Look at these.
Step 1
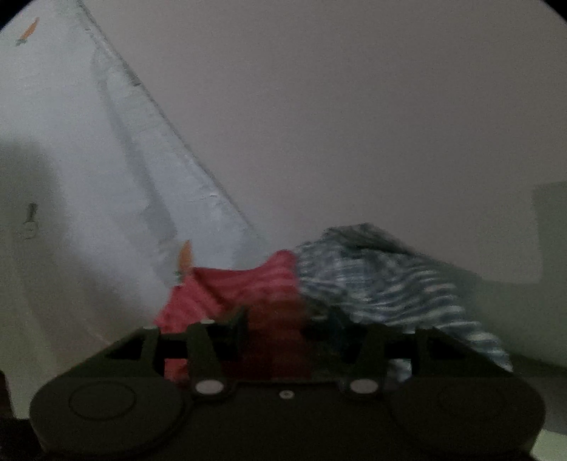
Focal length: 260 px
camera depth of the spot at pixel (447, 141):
11.3 centimeters.
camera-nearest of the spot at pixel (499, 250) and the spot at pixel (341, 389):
The spot at pixel (341, 389).
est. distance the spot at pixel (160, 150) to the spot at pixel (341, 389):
41.4 centimeters.
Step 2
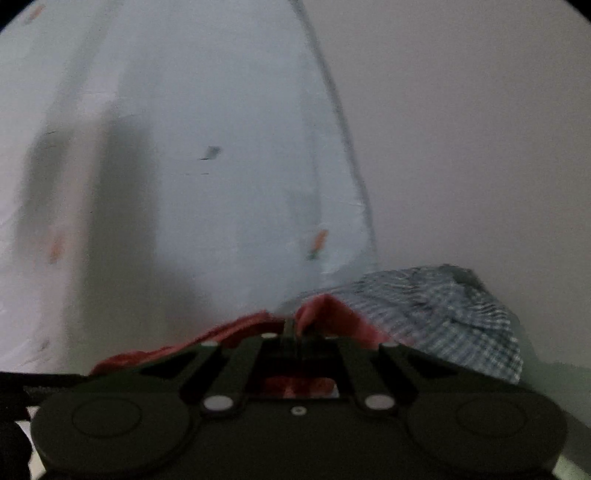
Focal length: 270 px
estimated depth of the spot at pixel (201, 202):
43.7 centimeters.
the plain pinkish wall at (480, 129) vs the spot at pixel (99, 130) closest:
The plain pinkish wall at (480, 129).
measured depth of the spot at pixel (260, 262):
51.1 centimeters.
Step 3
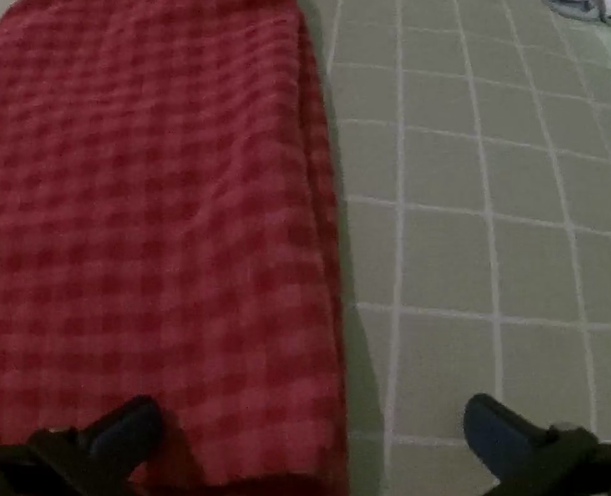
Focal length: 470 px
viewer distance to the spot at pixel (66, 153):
20.3 centimeters.
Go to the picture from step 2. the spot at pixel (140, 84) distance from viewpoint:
33.9 centimeters.
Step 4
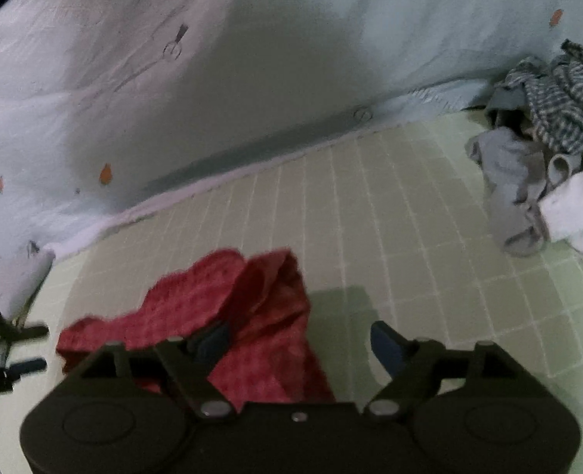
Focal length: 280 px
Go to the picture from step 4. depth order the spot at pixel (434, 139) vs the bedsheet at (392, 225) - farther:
The spot at pixel (434, 139).
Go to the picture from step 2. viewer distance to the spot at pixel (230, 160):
44.3 centimeters.
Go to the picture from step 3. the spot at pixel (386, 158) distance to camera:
21.4 centimeters.
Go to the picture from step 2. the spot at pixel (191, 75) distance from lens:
37.5 centimeters.
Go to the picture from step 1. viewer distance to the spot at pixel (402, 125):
12.7 centimeters.
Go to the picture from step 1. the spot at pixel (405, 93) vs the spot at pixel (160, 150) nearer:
The spot at pixel (405, 93).
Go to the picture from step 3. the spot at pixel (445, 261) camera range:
18.5 centimeters.
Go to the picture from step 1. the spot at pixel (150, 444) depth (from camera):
3.3 centimeters.
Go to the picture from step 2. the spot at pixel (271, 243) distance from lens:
51.3 centimeters.
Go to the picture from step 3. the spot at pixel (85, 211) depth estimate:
18.5 centimeters.
